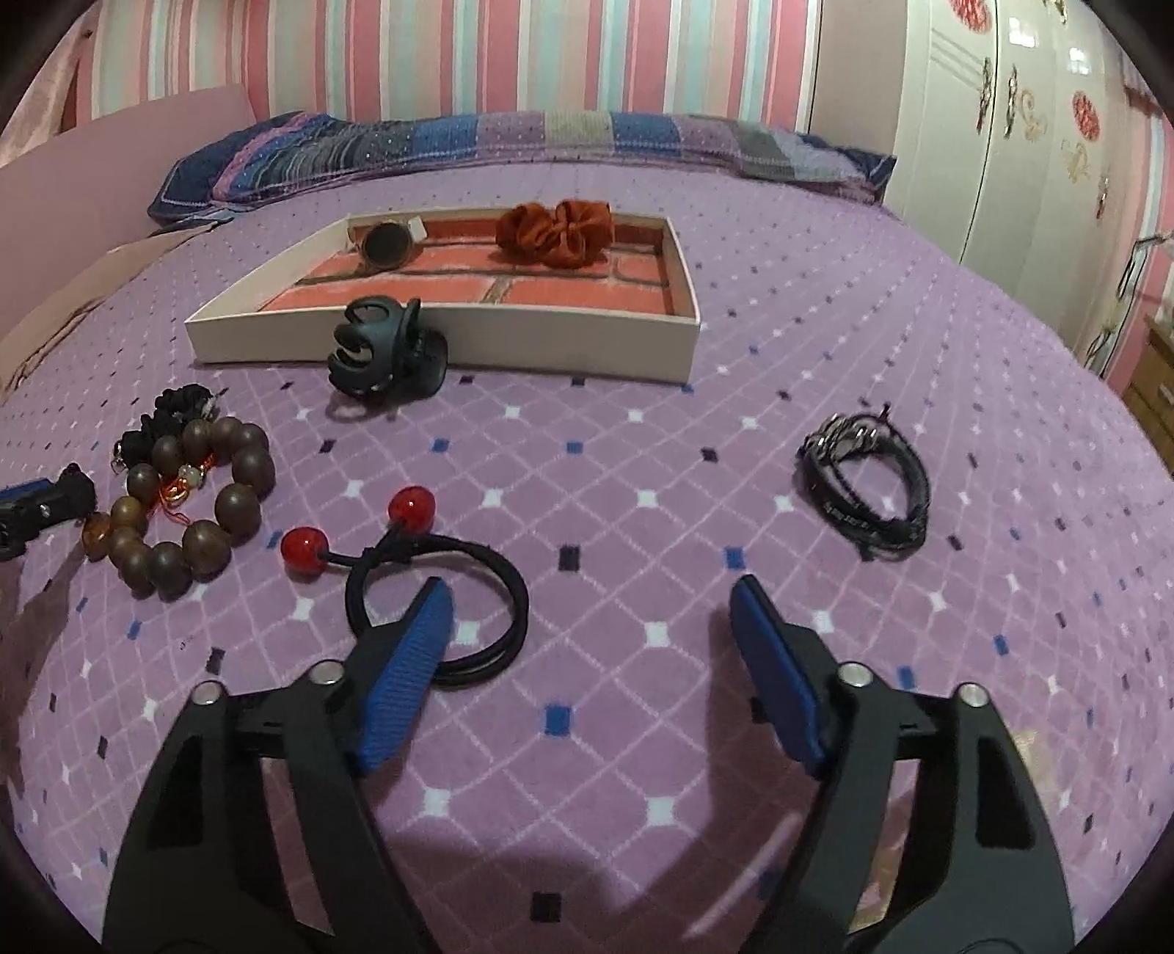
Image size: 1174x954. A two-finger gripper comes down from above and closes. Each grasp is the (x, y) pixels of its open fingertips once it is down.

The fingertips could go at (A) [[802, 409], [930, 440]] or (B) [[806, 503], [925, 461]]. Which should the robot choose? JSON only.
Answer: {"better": "B", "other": "slips"}

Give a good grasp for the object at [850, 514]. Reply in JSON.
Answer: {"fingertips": [[789, 465], [936, 485]]}

